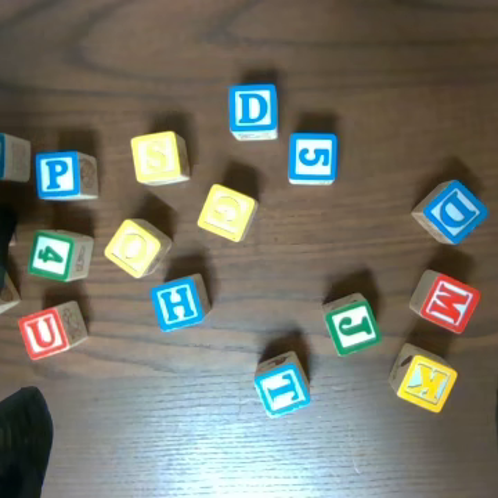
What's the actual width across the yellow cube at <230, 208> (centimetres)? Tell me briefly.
The yellow cube at <230, 208> is roughly 3.2 centimetres across.

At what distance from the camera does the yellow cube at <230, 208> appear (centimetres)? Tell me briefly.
In this image, the depth of the yellow cube at <230, 208> is roughly 29.4 centimetres.

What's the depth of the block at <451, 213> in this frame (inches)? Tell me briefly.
From where the picture was taken, the block at <451, 213> is about 11.1 inches away.

